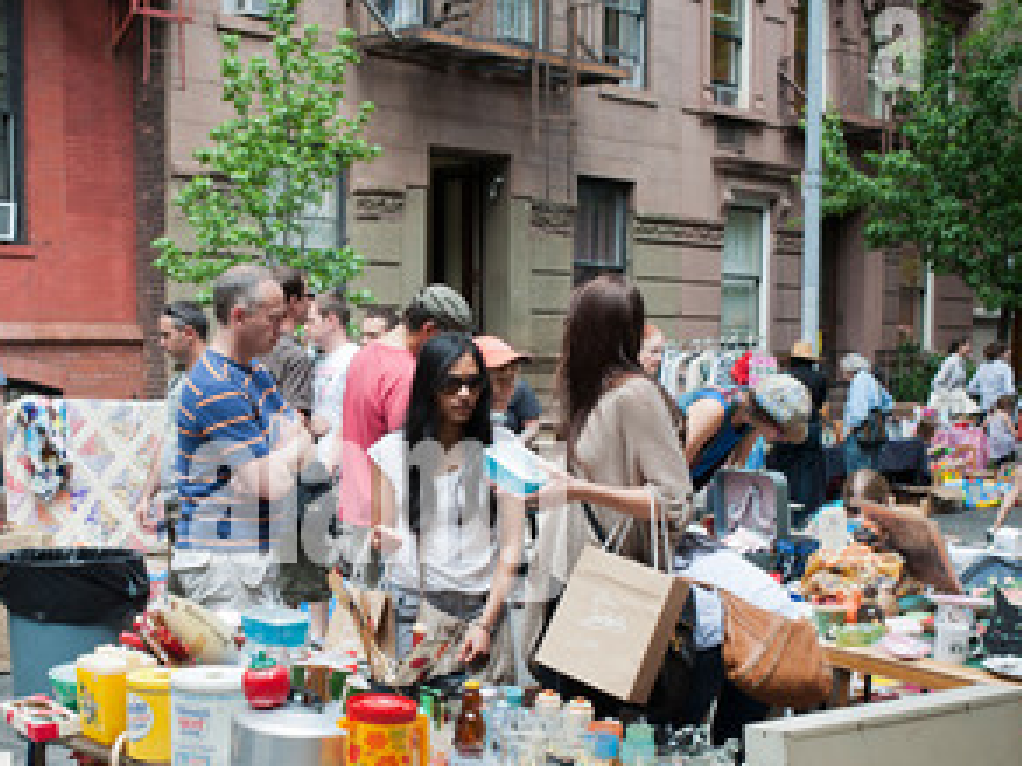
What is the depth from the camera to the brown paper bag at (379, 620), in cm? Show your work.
Opposite edges: (325, 640), (394, 640)
Physical size across the view ~ 20.2 cm
Apparent size = 394 - 325 = 69 px
Focal length ~ 1440 px
Depth = focal length * physical size / apparent size = 1440 * 20.2 / 69 = 421.6 cm
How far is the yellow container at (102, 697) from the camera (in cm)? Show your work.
Opposite edges: (104, 647), (98, 743)
Physical size across the view ~ 26.7 cm
Apparent size = sqrt((104 - 98)**2 + (743 - 647)**2) = 96 px
Depth = focal length * physical size / apparent size = 1440 * 26.7 / 96 = 400.5 cm
